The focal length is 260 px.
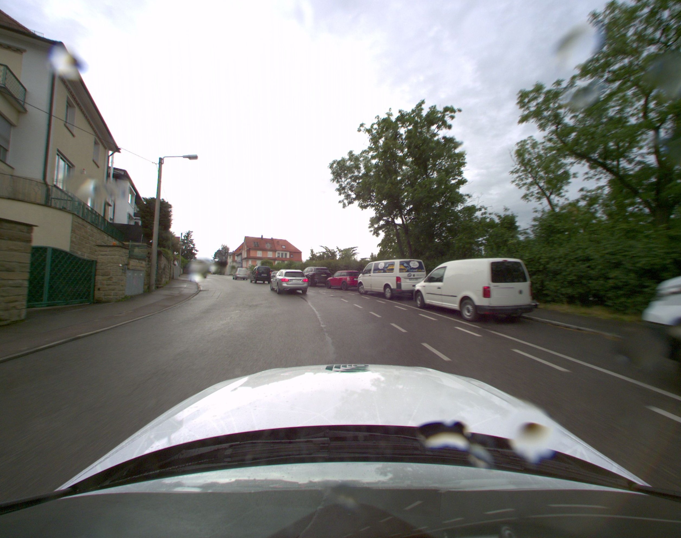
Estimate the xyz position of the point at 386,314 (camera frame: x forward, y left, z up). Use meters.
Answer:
(8.98, -1.56, -1.52)

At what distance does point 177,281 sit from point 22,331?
80.2 ft

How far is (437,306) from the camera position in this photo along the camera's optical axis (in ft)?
29.9

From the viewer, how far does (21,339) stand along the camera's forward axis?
238 inches

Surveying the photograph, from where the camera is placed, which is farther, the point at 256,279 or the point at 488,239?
the point at 256,279

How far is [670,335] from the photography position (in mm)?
3212

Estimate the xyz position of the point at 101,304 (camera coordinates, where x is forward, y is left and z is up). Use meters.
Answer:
(10.88, 9.68, -1.42)

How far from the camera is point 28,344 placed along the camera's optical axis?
5721mm

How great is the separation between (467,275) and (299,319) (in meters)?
5.18

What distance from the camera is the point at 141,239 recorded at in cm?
2812

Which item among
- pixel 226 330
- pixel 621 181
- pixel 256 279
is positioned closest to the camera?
pixel 226 330

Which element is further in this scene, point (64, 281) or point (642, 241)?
point (64, 281)

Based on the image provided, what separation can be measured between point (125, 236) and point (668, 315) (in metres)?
35.8

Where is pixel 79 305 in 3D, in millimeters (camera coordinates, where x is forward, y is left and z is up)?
(10570, 10287, -1429)

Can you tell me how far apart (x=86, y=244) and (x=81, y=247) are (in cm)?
68

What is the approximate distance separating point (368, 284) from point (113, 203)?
3296 cm

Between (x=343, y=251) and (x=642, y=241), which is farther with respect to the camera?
(x=343, y=251)

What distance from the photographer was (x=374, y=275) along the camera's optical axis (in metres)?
14.4

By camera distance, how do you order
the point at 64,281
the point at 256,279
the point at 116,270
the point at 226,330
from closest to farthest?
1. the point at 226,330
2. the point at 64,281
3. the point at 116,270
4. the point at 256,279

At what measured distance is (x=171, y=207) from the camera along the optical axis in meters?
25.2

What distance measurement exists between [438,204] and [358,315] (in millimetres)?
12275

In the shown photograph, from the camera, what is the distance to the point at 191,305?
1184 centimetres

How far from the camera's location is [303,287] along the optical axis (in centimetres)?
1517
